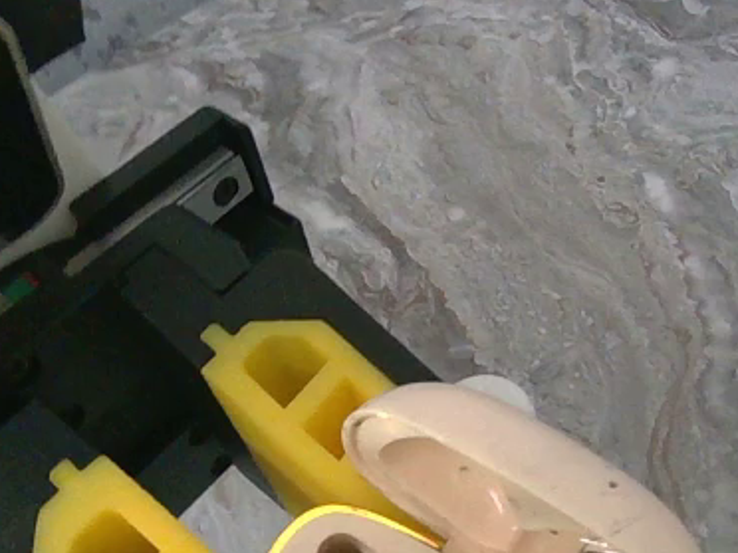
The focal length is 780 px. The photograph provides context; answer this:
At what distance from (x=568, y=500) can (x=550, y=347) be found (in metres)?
0.295

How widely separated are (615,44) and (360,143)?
0.181 meters

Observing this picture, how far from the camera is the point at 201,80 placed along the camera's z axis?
611 mm

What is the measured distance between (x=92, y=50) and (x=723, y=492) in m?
0.621

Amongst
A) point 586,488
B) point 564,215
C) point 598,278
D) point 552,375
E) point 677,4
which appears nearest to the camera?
point 586,488

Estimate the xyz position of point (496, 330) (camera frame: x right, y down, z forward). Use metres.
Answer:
(0.065, 0.027, 0.390)

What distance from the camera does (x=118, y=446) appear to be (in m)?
0.146

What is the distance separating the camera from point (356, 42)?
1.937 feet

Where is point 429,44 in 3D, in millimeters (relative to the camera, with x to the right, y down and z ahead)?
(44, -164, 565)

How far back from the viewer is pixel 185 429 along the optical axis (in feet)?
0.517

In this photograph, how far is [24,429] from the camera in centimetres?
11.5

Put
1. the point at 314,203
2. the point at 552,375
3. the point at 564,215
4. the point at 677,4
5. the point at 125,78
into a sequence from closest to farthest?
the point at 552,375 → the point at 564,215 → the point at 314,203 → the point at 677,4 → the point at 125,78

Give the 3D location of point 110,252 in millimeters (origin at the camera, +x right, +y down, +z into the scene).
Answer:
(-42, -4, 132)

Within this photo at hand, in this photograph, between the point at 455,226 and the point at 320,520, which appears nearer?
the point at 320,520

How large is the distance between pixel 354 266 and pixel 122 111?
26.8 centimetres

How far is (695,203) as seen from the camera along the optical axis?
408mm

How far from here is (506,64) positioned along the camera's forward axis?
52.7cm

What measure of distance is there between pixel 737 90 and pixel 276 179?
0.289 meters

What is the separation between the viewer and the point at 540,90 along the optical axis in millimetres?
501

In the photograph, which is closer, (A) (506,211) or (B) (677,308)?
(B) (677,308)

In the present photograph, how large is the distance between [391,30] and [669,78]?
0.690 feet

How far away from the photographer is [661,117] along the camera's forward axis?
1.497 feet

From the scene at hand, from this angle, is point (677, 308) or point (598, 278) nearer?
point (677, 308)
